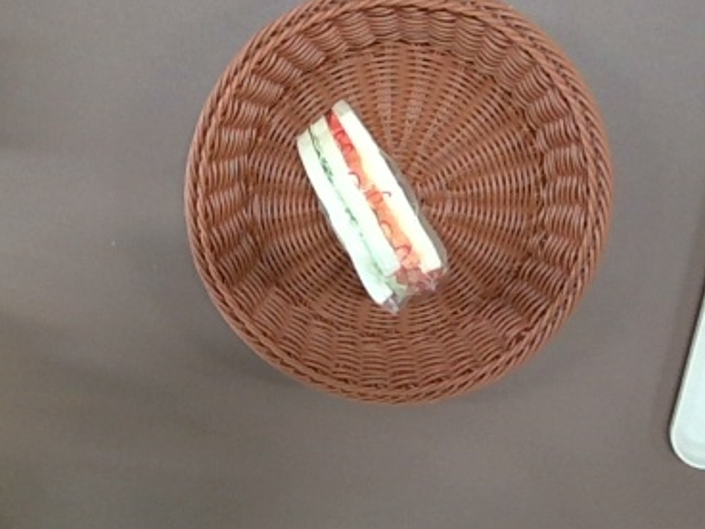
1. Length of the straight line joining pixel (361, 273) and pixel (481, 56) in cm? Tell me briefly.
Roughly 18.2 cm.
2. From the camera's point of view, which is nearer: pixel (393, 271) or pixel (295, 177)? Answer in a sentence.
That would be pixel (393, 271).
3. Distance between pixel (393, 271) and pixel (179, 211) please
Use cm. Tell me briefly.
About 20.6 cm, straight-line.
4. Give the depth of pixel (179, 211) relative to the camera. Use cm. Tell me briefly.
Approximately 57.6 cm.
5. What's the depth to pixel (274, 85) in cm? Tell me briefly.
53.0 cm or so.
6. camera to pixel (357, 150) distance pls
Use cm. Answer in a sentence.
It's roughly 49.8 cm from the lens.
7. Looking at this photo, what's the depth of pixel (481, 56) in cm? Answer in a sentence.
The depth is 52.3 cm.
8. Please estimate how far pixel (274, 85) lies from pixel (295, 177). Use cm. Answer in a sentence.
It's about 6.7 cm.
